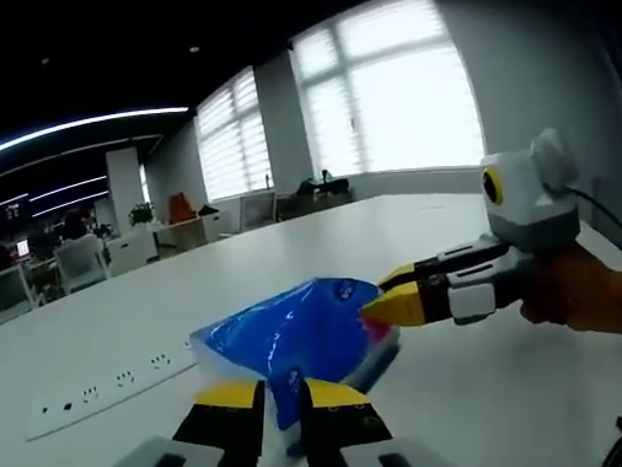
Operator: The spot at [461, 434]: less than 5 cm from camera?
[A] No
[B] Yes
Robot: [A]
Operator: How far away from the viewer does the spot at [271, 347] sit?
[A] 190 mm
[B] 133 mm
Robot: [B]
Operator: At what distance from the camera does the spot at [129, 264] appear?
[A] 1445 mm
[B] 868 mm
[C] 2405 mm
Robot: [C]
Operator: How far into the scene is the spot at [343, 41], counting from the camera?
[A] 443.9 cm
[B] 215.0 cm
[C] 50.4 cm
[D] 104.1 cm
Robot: [B]
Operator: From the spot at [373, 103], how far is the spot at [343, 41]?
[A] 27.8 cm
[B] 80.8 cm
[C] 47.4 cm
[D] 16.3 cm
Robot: [B]
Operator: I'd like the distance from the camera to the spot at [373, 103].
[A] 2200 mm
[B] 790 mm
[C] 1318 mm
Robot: [A]
